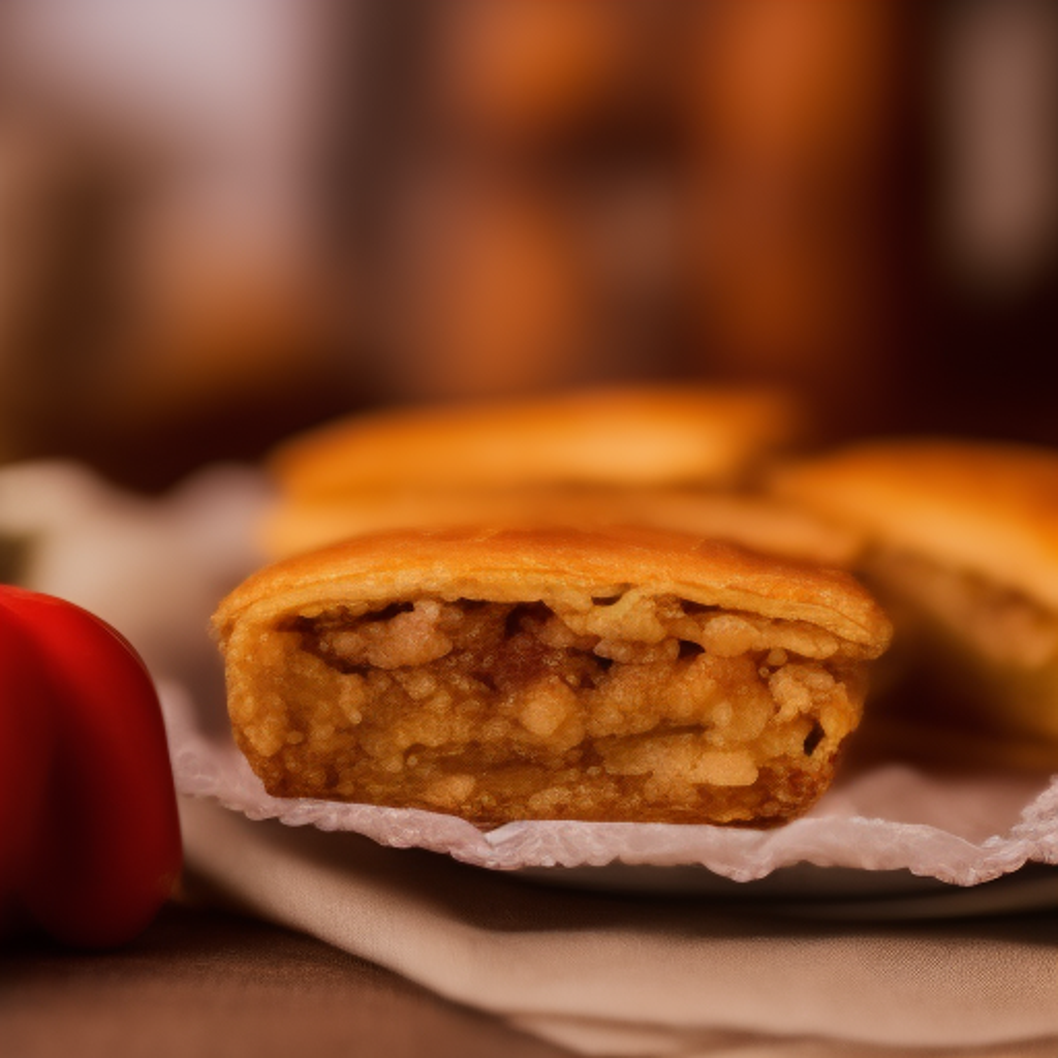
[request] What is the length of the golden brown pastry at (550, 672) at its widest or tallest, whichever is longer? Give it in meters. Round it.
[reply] 0.09 meters.
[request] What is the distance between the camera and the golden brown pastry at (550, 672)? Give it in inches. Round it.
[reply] 12 inches.
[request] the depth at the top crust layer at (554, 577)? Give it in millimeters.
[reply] 291 millimeters.
